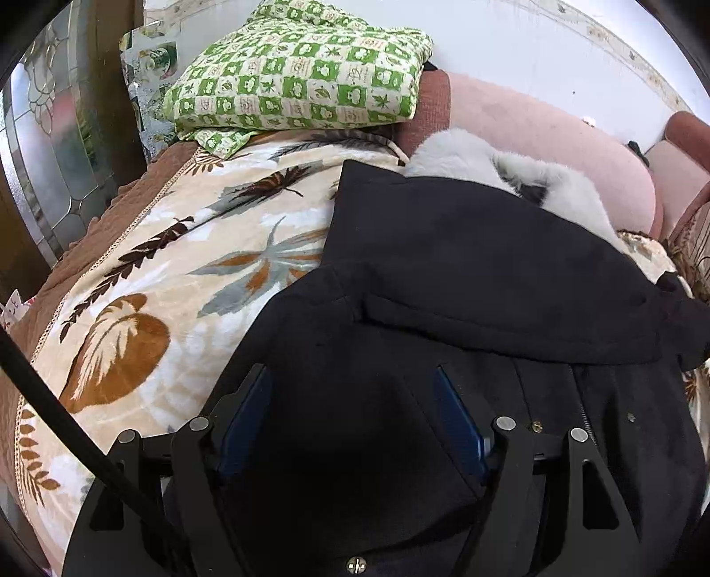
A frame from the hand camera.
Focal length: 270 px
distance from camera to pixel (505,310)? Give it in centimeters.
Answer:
about 18.1 centimeters
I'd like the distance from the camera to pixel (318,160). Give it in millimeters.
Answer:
about 397 millimeters
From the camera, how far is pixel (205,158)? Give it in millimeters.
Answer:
about 423 millimeters
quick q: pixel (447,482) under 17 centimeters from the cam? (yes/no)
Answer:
yes
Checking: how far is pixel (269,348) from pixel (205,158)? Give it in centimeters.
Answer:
about 47.1 centimeters
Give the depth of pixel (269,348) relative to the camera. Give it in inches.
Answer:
about 5.7 inches
